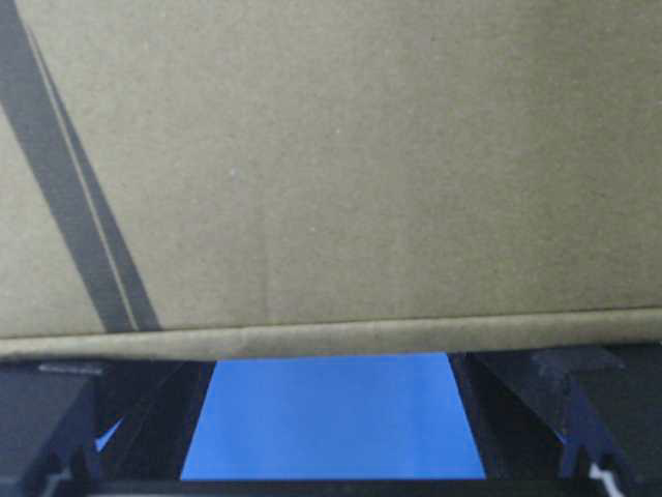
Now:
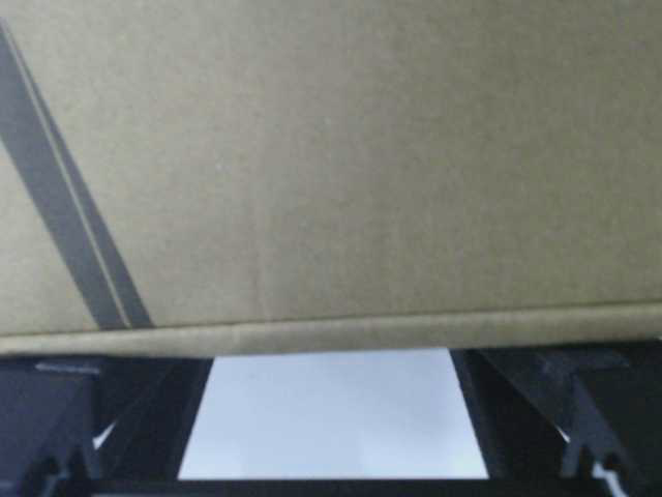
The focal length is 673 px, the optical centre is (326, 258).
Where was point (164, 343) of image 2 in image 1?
moved
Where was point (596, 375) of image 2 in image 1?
on the gripper
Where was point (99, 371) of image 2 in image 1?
on the gripper
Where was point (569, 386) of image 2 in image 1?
on the gripper
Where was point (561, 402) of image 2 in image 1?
on the gripper
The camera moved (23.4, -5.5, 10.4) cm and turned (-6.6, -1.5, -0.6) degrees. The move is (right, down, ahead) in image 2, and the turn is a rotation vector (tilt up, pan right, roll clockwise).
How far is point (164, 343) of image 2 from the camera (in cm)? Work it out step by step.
Same point in image 1: it moved, so can't triangulate
Depth ≈ 9.6 cm
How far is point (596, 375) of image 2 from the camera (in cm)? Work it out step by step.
Same point in image 1: it moves with the camera, so can't triangulate
Depth ≈ 8.9 cm
